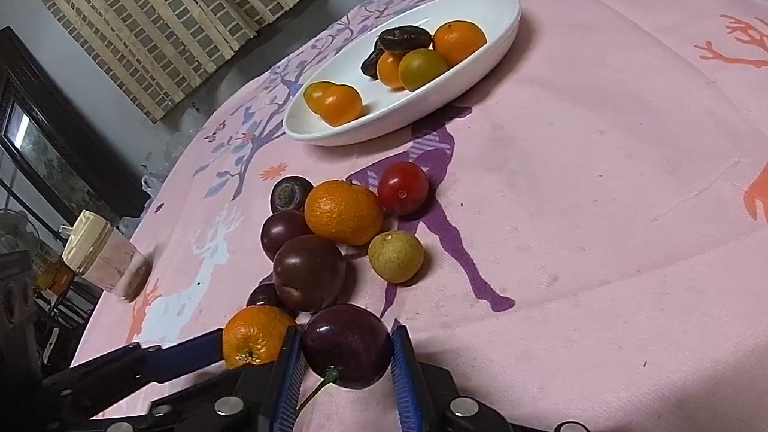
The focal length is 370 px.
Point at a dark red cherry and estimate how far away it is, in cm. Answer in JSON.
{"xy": [346, 344], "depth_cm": 11.0}
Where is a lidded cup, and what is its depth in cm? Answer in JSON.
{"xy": [103, 254], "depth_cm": 39.1}
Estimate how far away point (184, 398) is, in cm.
13.7
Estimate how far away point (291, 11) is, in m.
1.033
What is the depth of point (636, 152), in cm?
12.9
